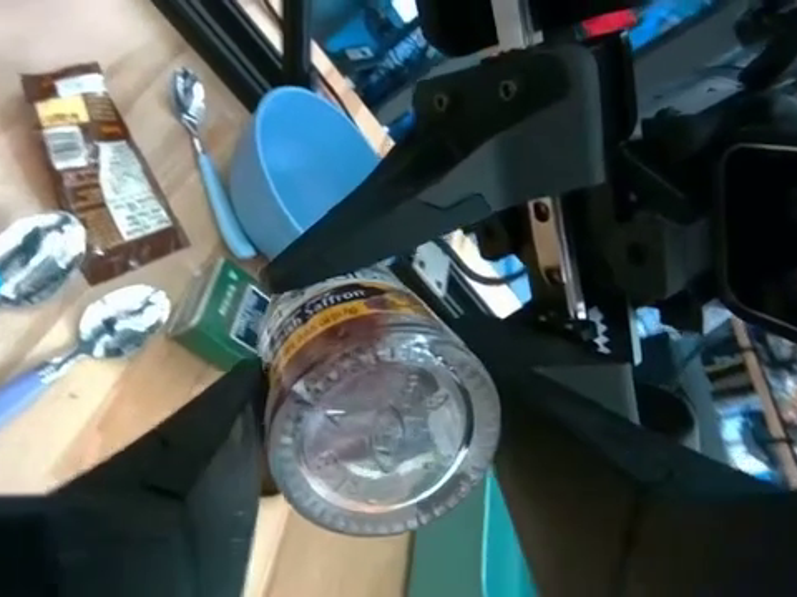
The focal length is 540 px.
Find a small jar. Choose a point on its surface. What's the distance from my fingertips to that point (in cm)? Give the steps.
Where the fingertips would meet: at (386, 387), depth: about 10.9 cm
Small jar: at (382, 398), depth: about 9.0 cm
Forward = object depth - fingertip depth = 9.0 - 10.9 = -1.9 cm
Right of the fingertips: about -0.3 cm
Down from the fingertips: about -0.1 cm
Total distance = sqrt(forward^2 + right^2 + down^2) = sqrt((-1.9)^2 + (-0.3)^2 + (-0.1)^2) = 1.9 cm
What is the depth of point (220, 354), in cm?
33.1
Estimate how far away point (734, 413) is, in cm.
313.3
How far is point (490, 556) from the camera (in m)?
0.484
